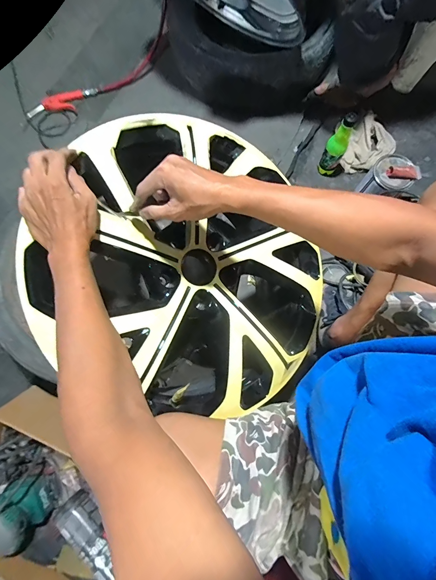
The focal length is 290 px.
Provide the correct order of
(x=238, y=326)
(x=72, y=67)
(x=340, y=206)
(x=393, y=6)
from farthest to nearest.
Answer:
(x=72, y=67)
(x=393, y=6)
(x=238, y=326)
(x=340, y=206)

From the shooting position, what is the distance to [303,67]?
0.838 meters

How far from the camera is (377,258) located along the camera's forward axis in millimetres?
342

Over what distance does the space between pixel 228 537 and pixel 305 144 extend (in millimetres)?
979

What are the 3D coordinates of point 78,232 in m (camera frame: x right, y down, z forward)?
(-0.180, -0.075, 0.374)

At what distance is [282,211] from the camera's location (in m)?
0.353

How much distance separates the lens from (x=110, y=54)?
1.071 m

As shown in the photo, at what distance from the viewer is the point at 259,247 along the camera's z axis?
56.4 cm

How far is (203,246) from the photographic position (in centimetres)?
53.6

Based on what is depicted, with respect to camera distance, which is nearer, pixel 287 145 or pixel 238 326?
pixel 238 326

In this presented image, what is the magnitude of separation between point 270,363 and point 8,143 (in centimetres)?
108.9

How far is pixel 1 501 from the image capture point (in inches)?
24.83

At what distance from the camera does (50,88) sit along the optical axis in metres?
1.044

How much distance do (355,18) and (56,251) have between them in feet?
2.447

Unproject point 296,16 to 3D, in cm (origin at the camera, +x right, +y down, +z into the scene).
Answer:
(18.7, -65.0, 68.8)

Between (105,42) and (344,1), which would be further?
(105,42)

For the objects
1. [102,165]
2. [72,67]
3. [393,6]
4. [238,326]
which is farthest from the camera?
[72,67]

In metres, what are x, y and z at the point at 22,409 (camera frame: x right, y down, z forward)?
(-0.472, 0.287, 0.697)

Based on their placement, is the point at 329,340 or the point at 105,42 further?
the point at 105,42

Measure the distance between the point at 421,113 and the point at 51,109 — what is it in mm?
1253

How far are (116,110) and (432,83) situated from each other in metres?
1.023

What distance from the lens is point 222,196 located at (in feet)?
1.201

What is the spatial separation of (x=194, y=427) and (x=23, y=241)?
362mm
